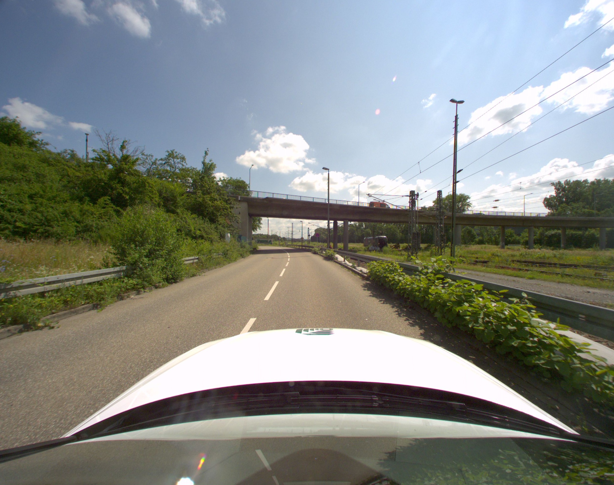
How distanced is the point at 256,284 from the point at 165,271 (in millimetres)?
3571

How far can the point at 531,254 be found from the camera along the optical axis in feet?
90.3

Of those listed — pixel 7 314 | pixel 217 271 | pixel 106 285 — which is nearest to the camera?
pixel 7 314

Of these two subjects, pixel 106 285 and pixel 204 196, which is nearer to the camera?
pixel 106 285

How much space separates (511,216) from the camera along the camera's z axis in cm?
5475

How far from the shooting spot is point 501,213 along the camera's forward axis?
57.6m

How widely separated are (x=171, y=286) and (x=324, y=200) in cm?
3283

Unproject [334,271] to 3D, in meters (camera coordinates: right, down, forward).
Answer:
(1.18, 1.52, 11.69)

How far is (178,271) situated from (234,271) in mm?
3642

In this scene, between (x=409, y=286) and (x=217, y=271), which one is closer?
(x=409, y=286)

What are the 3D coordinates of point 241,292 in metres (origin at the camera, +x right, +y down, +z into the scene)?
(-2.18, 1.57, 7.15)

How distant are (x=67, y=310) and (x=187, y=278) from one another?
5272mm

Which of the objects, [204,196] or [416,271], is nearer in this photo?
[416,271]

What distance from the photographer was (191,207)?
79.6 ft

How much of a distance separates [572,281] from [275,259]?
57.9 feet

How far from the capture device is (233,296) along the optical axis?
6.51 metres

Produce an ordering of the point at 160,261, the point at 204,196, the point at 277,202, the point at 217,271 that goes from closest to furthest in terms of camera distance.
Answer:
the point at 160,261 < the point at 217,271 < the point at 204,196 < the point at 277,202

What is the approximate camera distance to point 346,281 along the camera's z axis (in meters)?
8.71

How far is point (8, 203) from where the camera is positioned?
13.1 m

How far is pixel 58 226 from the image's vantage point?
43.9ft

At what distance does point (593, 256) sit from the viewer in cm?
2150

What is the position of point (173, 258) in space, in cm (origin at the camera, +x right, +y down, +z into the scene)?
(-550, 68, 919)

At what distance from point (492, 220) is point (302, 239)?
156ft
